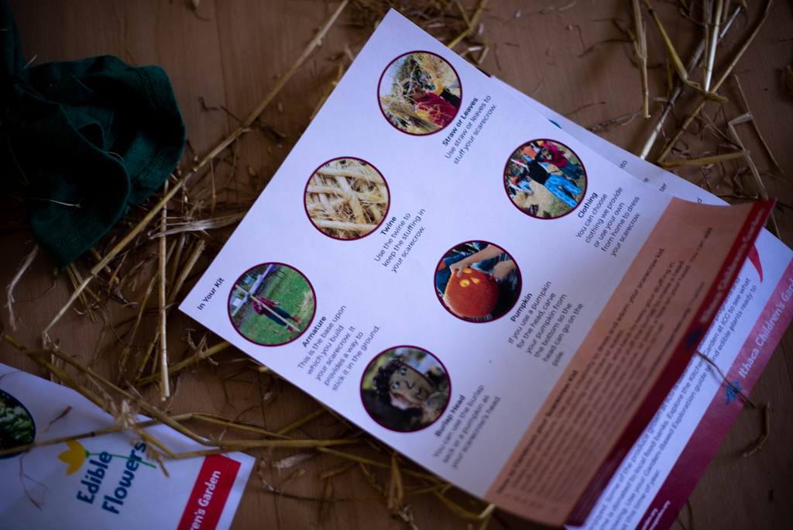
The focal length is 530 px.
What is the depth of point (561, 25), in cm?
36.0
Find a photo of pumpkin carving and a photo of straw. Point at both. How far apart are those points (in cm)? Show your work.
Photo of pumpkin carving: at (477, 282), depth ≈ 31.7 cm
Photo of straw: at (347, 198), depth ≈ 32.7 cm
Offset in the image plane ≈ 9.4 cm
Depth offset = 32.7 - 31.7 = 1.0 cm
Straight-line distance = √(offset in the image plane² + depth offset²) = √(9.4² + 1.0²) = 9.5 cm
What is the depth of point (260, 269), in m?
0.316
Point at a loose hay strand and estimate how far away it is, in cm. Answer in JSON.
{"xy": [14, 285], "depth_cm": 32.5}
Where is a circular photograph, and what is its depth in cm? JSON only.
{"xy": [405, 389], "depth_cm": 30.6}
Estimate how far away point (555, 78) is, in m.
0.355
